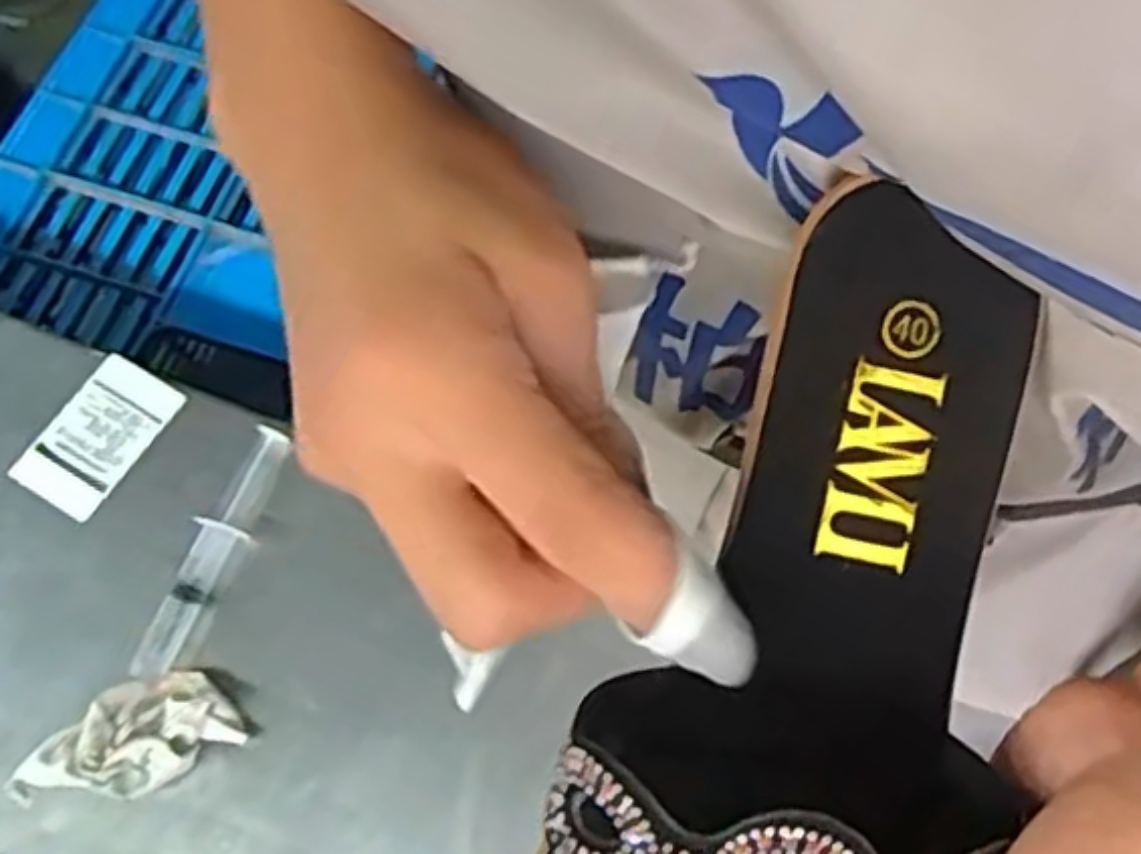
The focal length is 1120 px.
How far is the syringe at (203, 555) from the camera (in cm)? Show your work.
Endpoints: (269, 425), (156, 678)
Actual size ≈ 13.7 cm
Size in pixels = sqrt((269 - 156)^2 + (678 - 425)^2) = 277 px
Depth = focal length * actual size / size in pixels = 1120 * 13.7 / 277 = 55.4 cm
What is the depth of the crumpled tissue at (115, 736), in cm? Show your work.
Endpoints: (16, 802), (222, 687)
Actual size ≈ 11.0 cm
Size in pixels = sqrt((222 - 16)^2 + (802 - 687)^2) = 236 px
Depth = focal length * actual size / size in pixels = 1120 * 11.0 / 236 = 52.2 cm
